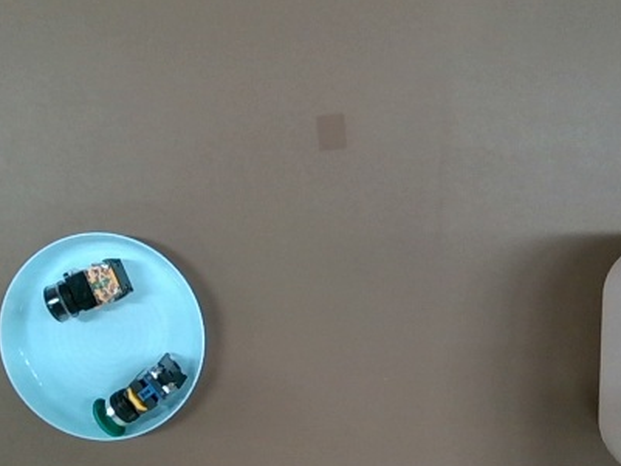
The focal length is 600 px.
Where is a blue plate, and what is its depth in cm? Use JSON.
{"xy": [65, 364], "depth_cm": 54.5}
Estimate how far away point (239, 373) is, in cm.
53.7
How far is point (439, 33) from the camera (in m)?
0.501
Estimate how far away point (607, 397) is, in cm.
48.4
